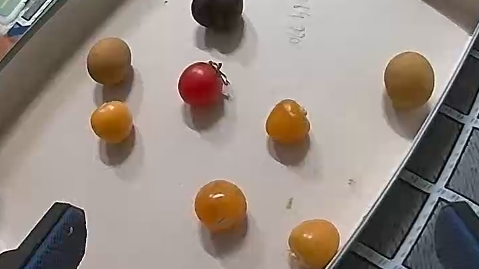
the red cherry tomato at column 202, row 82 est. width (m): 0.024
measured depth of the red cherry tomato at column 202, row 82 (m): 0.206
